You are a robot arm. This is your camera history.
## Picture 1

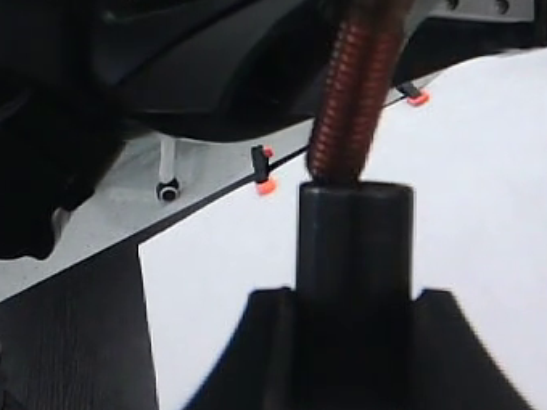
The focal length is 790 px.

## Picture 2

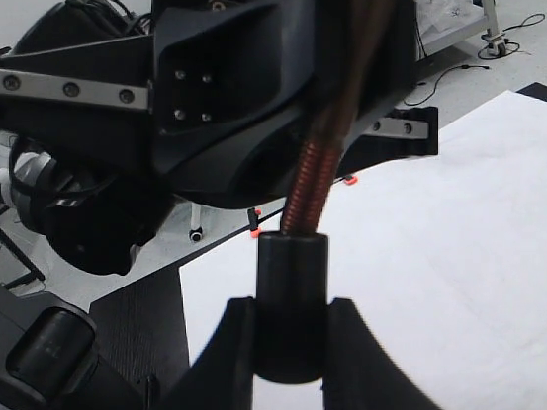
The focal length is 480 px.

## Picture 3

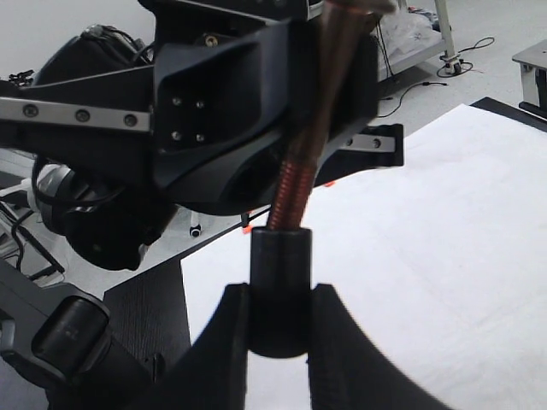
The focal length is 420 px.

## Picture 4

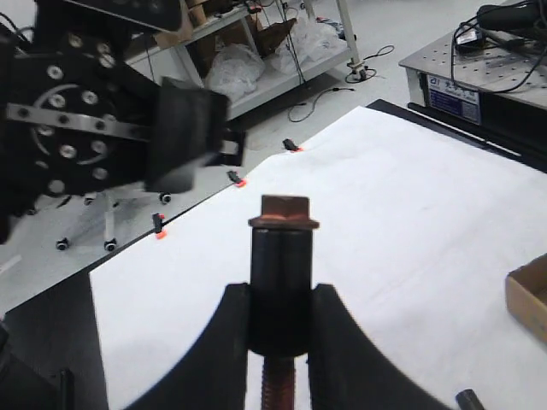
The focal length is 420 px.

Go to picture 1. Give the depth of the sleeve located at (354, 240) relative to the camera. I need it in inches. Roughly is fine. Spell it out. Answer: Four inches
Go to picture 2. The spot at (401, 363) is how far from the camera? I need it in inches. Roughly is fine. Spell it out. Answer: Nineteen inches
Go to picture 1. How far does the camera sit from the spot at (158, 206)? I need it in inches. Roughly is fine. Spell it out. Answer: Ninety-one inches
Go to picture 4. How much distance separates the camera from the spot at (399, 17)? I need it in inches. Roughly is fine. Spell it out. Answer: One hundred ten inches
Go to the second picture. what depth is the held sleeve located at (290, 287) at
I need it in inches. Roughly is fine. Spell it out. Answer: Four inches
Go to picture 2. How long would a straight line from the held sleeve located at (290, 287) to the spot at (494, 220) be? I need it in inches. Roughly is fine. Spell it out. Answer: Twenty inches
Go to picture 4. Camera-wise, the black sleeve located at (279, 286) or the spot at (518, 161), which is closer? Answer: The black sleeve located at (279, 286)
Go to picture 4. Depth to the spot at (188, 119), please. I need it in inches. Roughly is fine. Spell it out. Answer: Seven inches
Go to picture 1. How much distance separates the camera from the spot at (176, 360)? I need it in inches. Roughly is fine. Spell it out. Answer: Twenty-five inches
